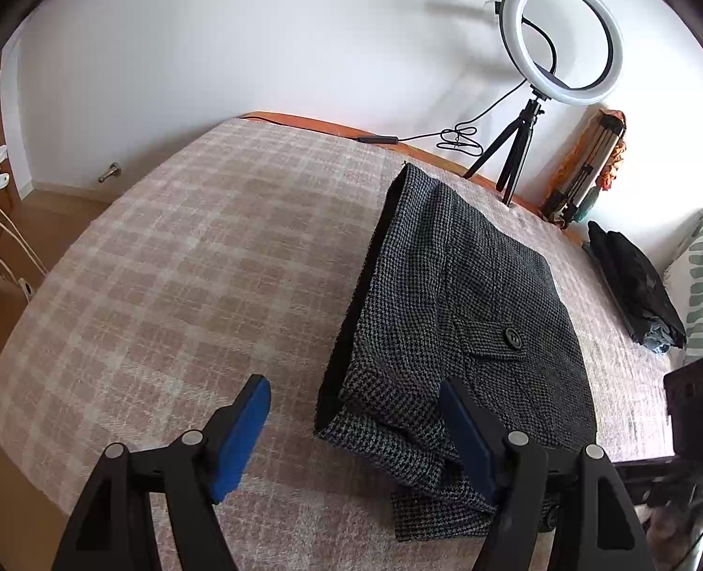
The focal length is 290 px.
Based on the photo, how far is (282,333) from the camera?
175 millimetres

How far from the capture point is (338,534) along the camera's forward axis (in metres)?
0.105

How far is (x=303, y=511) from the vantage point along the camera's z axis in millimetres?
109

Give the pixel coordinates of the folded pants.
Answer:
(465,325)

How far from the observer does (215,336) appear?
6.33 inches

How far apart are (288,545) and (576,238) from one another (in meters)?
0.729

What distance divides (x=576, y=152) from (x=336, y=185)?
0.510 m

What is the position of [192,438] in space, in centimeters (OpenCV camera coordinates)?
(-4.7, 4.4, 6.6)

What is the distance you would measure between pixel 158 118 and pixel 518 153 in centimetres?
76.2

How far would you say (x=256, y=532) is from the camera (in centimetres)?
9.6

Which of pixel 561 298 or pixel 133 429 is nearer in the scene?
pixel 133 429

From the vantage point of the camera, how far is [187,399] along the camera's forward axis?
0.131 meters

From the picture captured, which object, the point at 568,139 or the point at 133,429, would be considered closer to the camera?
the point at 133,429

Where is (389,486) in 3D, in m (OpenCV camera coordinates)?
(0.021, 0.109, 0.128)

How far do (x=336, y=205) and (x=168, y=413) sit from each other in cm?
23.5

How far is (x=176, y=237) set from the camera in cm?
20.5

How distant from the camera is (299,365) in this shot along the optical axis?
16.4 cm

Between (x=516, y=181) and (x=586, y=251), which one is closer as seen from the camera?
(x=516, y=181)
